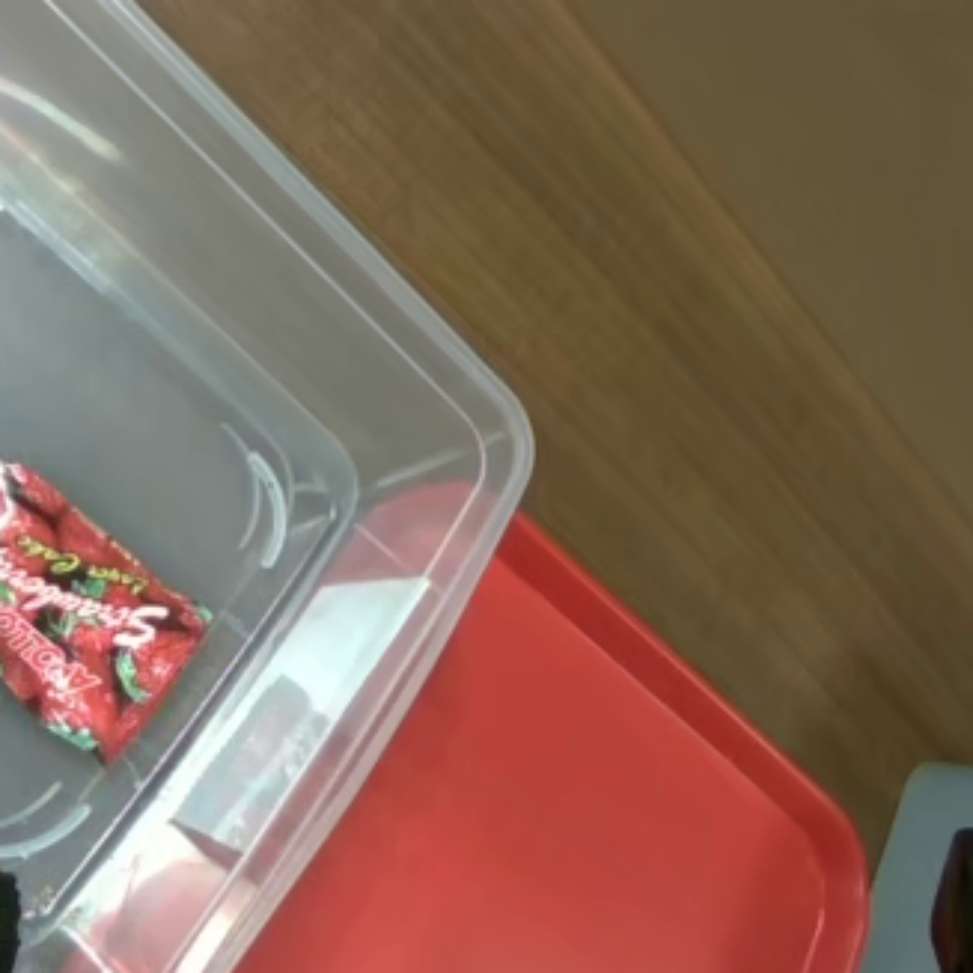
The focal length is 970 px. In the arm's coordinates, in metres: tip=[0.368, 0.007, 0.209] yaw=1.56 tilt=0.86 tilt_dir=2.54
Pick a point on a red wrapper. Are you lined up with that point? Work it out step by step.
Red wrapper: at (78, 626)
Where the gripper would land, going straight down: (55, 799)
Error right in the picture ≈ -0.001 m
Error up in the picture ≈ 0.048 m
Picture right, in the arm's axes = (cos(yaw), sin(yaw)) = (cos(1.56), sin(1.56)) = (0.011, 1.000)
Picture up, in the arm's axes = (-sin(yaw), cos(yaw)) = (-1.000, 0.011)
Move = error right · picture right + error up · picture up = -0.001 · (0.011, 1.000) + 0.048 · (-1.000, 0.011) = (-0.048, 0.000) m
New position = tip + move = (0.368, 0.007) + (-0.048, 0.000) = (0.320, 0.007) m
Distance to move = √((-0.048)² + 0.000²) = 0.048 m
Lined up (within 0.02 m)? 0.048 ≥ 0.02, so no
